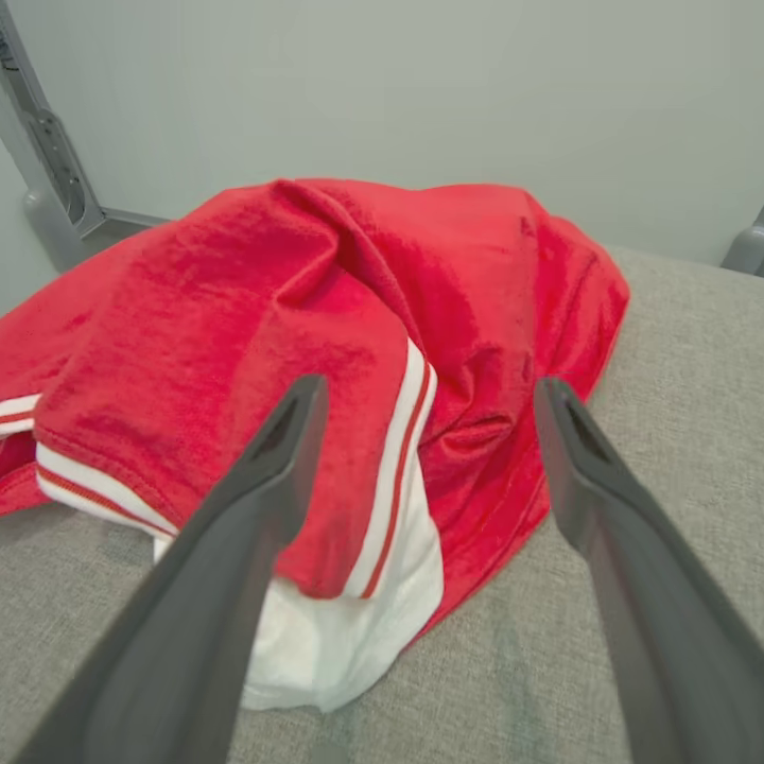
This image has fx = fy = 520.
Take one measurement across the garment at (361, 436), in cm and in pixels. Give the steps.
Real span ≈ 23.1 cm
Opposite edges: (59, 278), (534, 527)
Span in pixels = √((534 − 59)² + (527 − 278)²) = 536 px
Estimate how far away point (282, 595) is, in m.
0.149
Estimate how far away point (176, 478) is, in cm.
15.6
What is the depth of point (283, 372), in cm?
14.8
